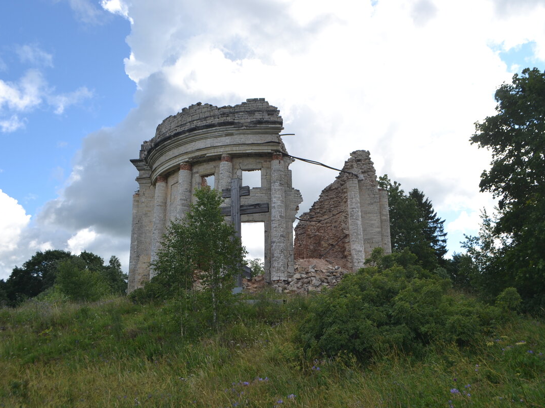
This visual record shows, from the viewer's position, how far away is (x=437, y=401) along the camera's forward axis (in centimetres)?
505

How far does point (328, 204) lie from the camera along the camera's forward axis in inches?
818

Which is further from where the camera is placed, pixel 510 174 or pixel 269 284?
pixel 269 284

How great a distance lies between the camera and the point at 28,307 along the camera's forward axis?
13.7 m

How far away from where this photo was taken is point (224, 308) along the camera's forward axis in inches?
400

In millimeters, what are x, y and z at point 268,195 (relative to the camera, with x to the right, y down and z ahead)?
(-156, -372, 18552)

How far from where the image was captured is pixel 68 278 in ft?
69.4

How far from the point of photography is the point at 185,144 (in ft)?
63.8

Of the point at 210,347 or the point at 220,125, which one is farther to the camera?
the point at 220,125

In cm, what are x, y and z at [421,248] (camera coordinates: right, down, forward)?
(987, 294, 2770)

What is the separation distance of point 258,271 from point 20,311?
34.9m

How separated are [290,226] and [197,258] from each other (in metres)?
8.10

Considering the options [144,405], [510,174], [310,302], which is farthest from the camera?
[510,174]

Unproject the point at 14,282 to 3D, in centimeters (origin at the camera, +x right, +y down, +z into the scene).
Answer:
(-2481, 753, 4070)

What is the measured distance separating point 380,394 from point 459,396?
97cm

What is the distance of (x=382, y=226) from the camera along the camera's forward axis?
19496 millimetres

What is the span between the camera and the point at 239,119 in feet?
61.4

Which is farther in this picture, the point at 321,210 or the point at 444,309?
the point at 321,210

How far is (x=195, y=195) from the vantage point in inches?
427

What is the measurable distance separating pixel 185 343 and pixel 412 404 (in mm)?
5579

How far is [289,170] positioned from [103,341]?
11.4 meters

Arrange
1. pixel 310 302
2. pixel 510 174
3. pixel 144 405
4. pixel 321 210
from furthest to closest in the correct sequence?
pixel 321 210 > pixel 510 174 > pixel 310 302 > pixel 144 405

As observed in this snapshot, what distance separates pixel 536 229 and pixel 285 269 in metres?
8.72
